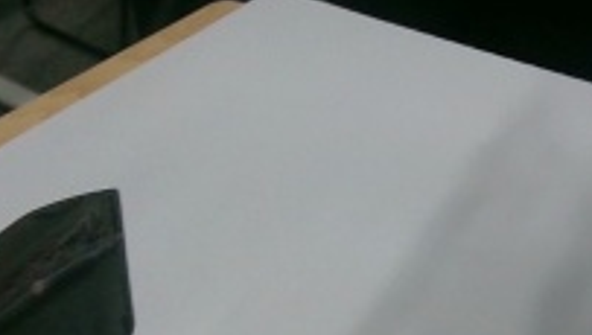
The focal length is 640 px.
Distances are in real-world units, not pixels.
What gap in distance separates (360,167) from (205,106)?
138 millimetres

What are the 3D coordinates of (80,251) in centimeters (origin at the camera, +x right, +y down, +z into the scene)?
(-2.5, 1.0, 7.7)

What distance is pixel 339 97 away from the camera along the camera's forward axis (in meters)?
0.524

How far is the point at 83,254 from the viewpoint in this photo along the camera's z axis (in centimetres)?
7.7

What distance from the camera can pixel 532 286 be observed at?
1.189 ft

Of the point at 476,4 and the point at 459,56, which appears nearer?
the point at 459,56

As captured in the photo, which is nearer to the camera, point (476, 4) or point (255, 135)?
point (255, 135)

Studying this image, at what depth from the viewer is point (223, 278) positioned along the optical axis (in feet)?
1.209

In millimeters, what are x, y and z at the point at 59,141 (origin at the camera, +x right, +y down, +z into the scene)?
(-166, -18, 471)

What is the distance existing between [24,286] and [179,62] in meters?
0.512

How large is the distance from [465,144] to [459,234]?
102 mm

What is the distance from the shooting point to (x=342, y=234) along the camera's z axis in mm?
398

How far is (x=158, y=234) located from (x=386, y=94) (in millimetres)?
232

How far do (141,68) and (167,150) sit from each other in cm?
12.2

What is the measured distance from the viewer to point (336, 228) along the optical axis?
0.401m

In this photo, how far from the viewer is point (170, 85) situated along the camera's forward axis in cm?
53.5

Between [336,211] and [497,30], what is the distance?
2.900 feet

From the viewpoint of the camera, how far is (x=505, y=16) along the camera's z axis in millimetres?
1147

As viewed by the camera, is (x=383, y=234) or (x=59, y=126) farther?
(x=59, y=126)

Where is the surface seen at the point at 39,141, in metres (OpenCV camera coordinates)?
(-0.179, -0.018, 0.470)

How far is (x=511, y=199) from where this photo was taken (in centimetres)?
42.5

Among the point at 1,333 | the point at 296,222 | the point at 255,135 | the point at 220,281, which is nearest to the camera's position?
the point at 1,333

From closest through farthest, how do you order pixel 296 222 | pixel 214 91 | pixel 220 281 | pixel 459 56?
pixel 220 281
pixel 296 222
pixel 214 91
pixel 459 56
